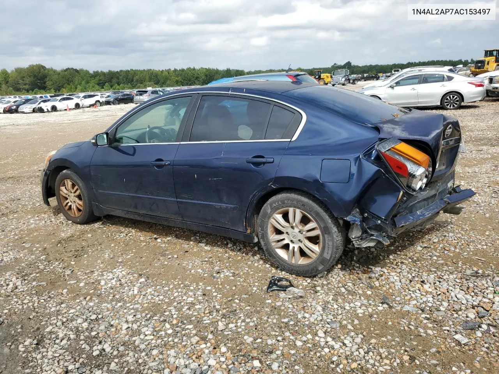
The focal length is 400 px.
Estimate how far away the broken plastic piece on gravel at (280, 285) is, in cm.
360.4
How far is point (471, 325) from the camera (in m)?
2.879
